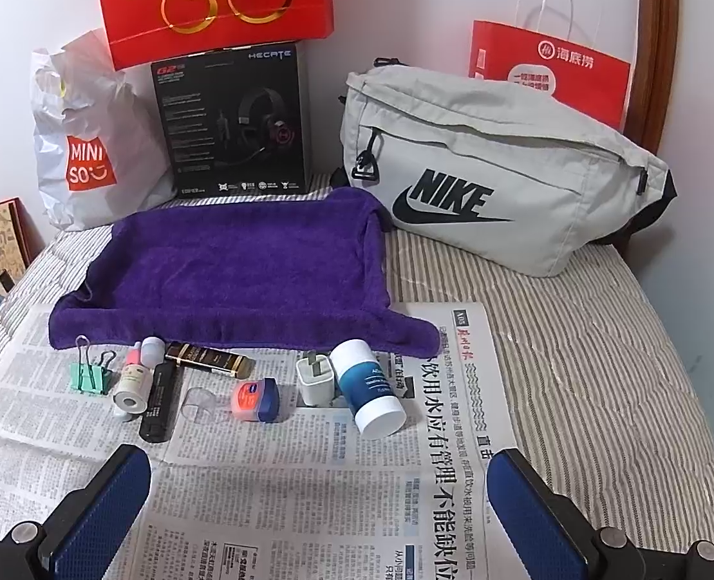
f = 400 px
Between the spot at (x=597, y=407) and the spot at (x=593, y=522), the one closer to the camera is the spot at (x=593, y=522).
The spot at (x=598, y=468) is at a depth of 25.6 centimetres.
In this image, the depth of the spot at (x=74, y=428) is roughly 26.9 centimetres.
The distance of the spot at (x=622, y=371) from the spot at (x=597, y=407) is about 6.6 centimetres.
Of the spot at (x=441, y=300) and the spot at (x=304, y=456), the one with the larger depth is the spot at (x=441, y=300).
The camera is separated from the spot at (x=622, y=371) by 33.7 centimetres.
